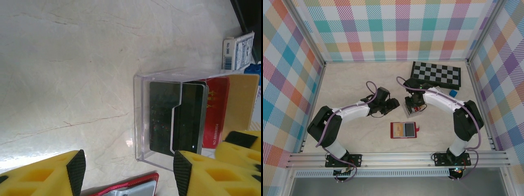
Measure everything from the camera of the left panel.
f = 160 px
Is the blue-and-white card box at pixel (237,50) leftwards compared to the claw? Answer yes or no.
no
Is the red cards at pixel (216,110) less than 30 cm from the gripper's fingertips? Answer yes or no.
yes
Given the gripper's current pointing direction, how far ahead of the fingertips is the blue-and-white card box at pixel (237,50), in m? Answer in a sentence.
Counting only the direction the gripper points, the blue-and-white card box at pixel (237,50) is ahead of the jaw tips by 0.217 m.
